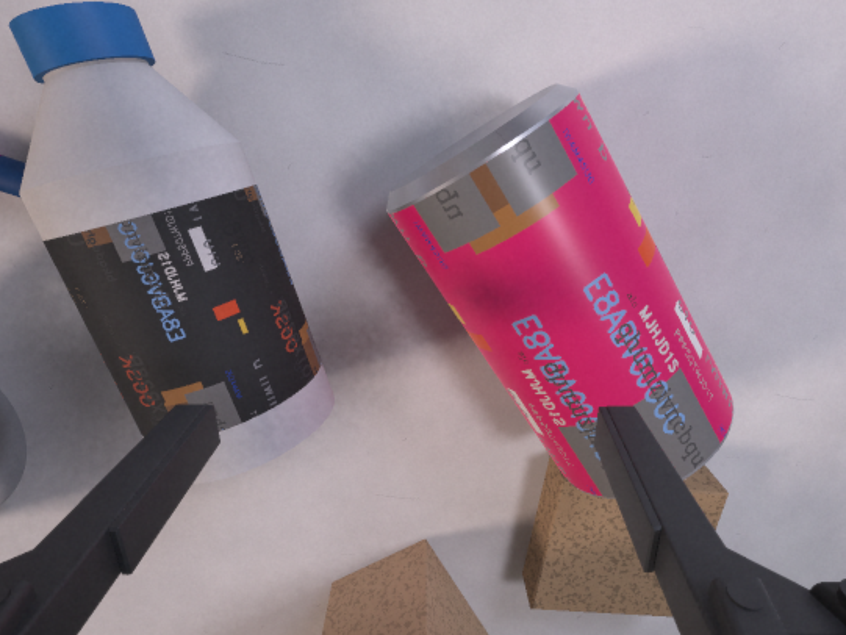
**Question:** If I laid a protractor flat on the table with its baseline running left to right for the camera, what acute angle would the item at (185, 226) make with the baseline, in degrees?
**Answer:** 75

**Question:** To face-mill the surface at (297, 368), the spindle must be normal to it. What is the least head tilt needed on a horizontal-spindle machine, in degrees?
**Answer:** 24

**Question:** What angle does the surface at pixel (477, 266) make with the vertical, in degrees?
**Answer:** 58

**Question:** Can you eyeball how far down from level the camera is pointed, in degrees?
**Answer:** 71

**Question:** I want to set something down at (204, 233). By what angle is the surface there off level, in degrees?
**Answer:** 41

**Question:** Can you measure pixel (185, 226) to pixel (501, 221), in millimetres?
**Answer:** 83

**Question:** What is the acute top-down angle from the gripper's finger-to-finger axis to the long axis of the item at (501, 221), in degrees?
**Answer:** 57

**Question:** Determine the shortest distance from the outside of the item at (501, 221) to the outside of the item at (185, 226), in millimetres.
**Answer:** 37

